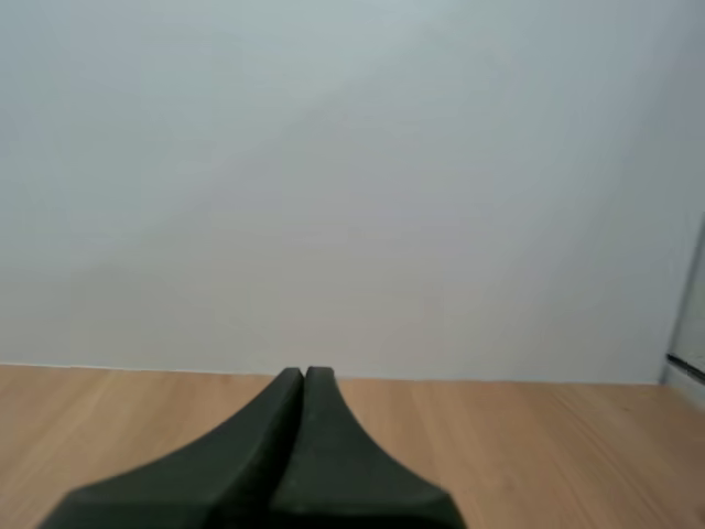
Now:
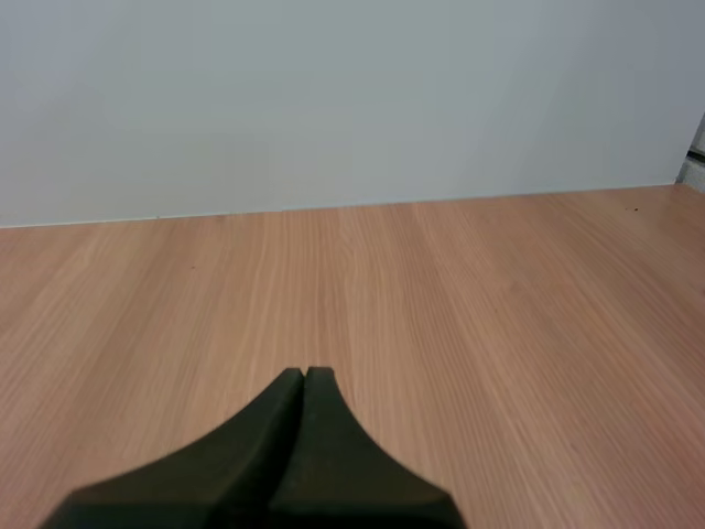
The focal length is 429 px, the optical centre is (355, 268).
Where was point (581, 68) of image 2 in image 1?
[563, 278]
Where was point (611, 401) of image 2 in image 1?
out of view
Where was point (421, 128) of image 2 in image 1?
[423, 314]
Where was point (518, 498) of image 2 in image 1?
out of view
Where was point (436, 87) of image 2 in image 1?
[438, 281]
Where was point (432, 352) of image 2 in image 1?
out of view
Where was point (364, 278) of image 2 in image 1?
hidden
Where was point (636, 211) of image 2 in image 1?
[623, 409]
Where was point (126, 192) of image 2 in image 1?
[143, 342]
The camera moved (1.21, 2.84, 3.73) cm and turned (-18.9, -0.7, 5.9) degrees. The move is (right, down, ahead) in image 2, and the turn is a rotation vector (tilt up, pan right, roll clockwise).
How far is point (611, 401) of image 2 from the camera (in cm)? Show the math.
Same point in image 1: out of view, so can't triangulate
Depth by eye ≈ 26.4 cm
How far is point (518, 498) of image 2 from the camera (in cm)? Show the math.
Same point in image 1: out of view, so can't triangulate
Depth by eye ≈ 21.7 cm
